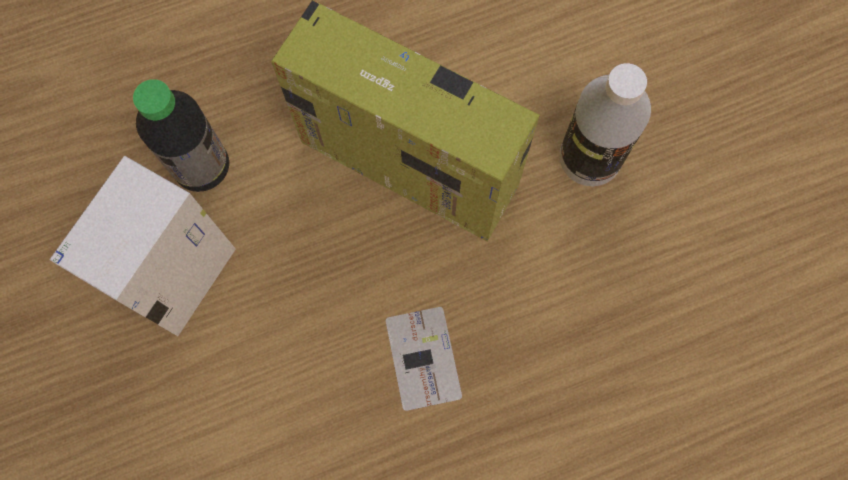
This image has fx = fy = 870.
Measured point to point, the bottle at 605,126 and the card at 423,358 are 261 mm apart.
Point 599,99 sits 705 mm from the camera.
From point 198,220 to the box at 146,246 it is 63 mm.
